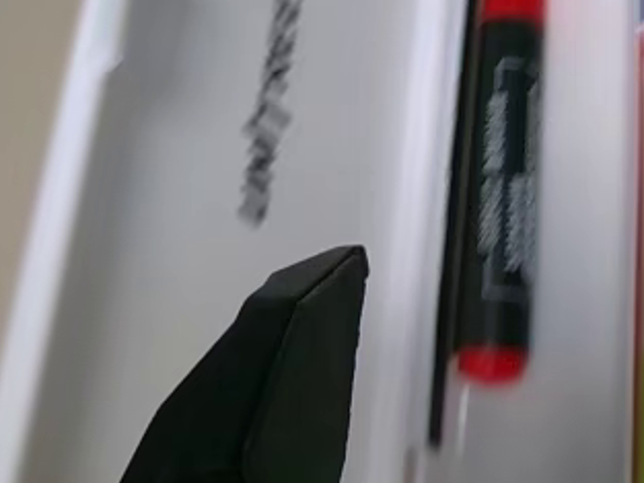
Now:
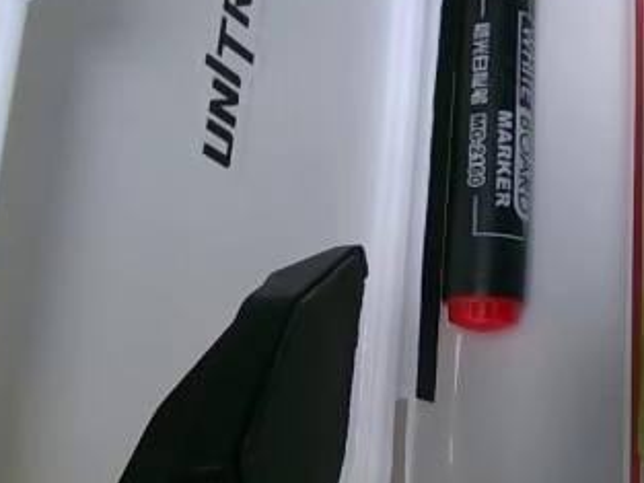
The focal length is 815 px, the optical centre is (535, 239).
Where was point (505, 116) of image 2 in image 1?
[514, 185]
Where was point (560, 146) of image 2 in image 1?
[565, 212]
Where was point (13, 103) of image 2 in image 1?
[85, 162]
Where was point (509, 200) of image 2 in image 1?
[516, 263]
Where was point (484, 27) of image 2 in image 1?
[497, 103]
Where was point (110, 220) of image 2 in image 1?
[160, 271]
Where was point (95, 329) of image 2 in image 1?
[143, 372]
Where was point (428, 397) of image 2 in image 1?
[436, 447]
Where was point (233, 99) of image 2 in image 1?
[271, 157]
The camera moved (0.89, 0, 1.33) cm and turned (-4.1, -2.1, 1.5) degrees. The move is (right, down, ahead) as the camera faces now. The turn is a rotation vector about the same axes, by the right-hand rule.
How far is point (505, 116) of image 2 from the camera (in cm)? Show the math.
Match in image 1: (514, 185)
Lens distortion: small
Without the rotation = (514, 185) rotated by (4.1, 2.1, -1.5) degrees = (542, 126)
Parallax in x = 542 - 505 = 37 px
Pixels from centre = 542 - 535 = 7 px
Depth = (focal length * move right - pixels from centre * move ahead) / parallax = (815 * 0.89 - 7 * 1.33) / 37 = (725.35 - 9.31) / 37 = 716.04 / 37 = 19.4 cm
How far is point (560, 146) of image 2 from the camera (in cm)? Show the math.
Match in image 1: (565, 212)
Lens distortion: small
Without the rotation = (565, 212) rotated by (4.1, 2.1, -1.5) degrees = (594, 152)
Parallax in x = 594 - 560 = 34 px
Pixels from centre = 594 - 535 = 59 px
Depth = (focal length * move right - pixels from centre * move ahead) / parallax = (815 * 0.89 - 59 * 1.33) / 34 = (725.35 - 78.47) / 34 = 646.88 / 34 = 19.0 cm
